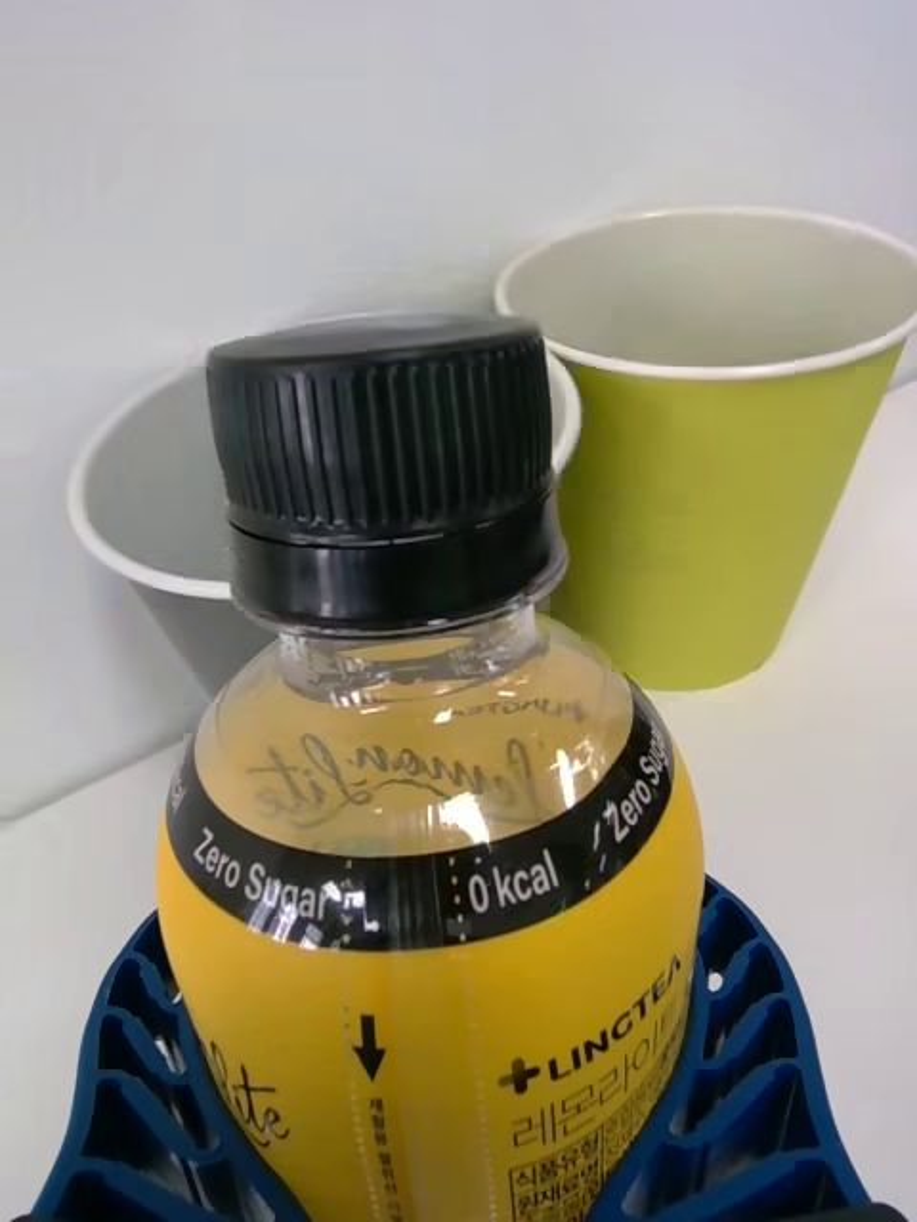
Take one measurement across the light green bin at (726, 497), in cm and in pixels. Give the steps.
Real span ≈ 27.9 cm
Edge pixels: (704, 210), (704, 688)
Apparent span = 688 - 210 = 478 px
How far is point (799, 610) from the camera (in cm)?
51.0
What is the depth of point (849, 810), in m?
0.401
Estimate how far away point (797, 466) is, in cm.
33.9
